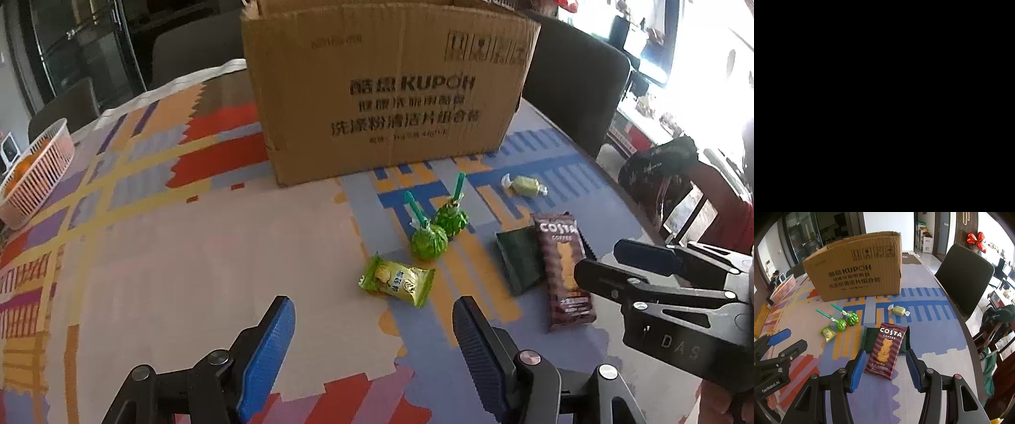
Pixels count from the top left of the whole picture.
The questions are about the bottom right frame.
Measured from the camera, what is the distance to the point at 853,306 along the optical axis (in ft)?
0.793

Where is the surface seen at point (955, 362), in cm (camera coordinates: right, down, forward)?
(12.9, 7.2, 14.6)

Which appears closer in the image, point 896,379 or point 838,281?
point 896,379

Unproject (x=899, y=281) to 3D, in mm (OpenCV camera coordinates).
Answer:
(31, -96, 213)

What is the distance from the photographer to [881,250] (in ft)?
0.486

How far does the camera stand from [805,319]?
0.773ft

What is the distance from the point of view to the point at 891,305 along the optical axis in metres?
0.224

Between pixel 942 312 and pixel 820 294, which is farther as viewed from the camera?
pixel 820 294

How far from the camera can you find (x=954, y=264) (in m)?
0.457

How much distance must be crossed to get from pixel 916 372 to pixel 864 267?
0.660ft

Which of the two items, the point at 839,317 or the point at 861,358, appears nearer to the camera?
the point at 861,358

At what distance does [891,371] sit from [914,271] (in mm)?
339

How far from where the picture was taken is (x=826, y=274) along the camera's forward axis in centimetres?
18.3

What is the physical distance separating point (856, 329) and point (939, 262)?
299.4 cm

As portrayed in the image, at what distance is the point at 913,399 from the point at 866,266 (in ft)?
0.845

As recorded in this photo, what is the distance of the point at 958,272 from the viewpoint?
447 millimetres

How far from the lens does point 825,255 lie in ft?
0.467
